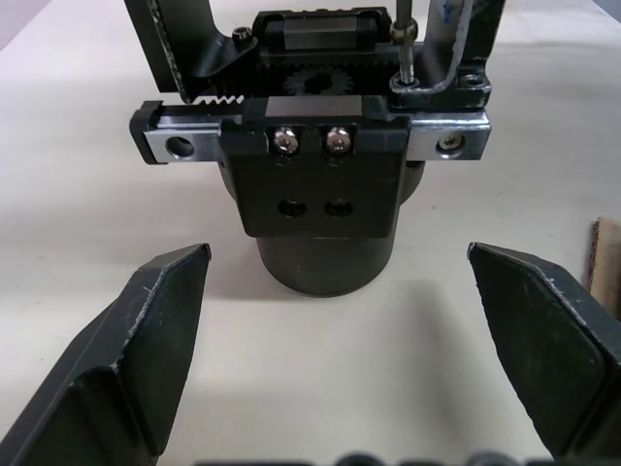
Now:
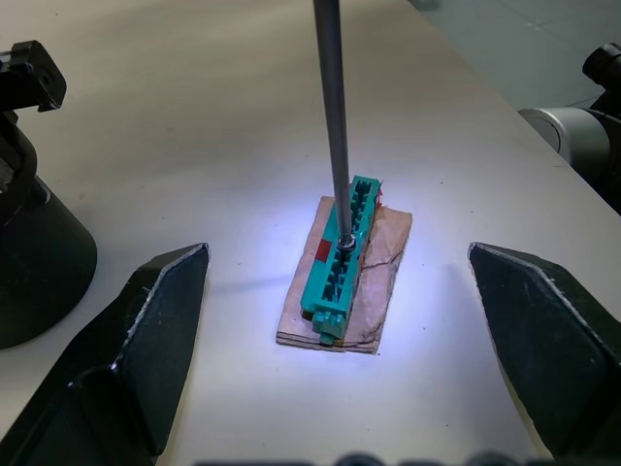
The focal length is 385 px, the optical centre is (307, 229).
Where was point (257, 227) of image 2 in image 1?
[541, 226]
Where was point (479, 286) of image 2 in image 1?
on the gripper
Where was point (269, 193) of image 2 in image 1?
[545, 196]
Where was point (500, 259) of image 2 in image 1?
on the gripper
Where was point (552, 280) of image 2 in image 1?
on the gripper
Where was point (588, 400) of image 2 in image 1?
on the gripper
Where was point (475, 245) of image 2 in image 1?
on the gripper
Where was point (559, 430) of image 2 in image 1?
on the gripper
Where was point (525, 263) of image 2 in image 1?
on the gripper
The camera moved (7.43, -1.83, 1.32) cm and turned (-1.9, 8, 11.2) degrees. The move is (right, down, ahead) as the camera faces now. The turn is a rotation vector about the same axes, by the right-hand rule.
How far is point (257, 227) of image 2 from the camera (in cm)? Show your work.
Match in image 1: (541, 226)
Lens distortion: small
Corrected for the turn = (541, 226) rotated by (1.9, -8, -11.2) degrees = (468, 177)
Disparity in x = 468 - 257 = 211 px
Pixels from centre = 468 - 307 = 161 px
Depth = (focal length * move right - pixels from centre * move ahead) / disparity = (385 * 7.43 - 161 * 1.32) / 211 = (2860.55 - 212.52) / 211 = 2648.03 / 211 = 12.5 cm
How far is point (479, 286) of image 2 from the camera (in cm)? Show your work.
Match in image 1: it moves with the camera, so can't triangulate
Depth by eye ~ 9.2 cm
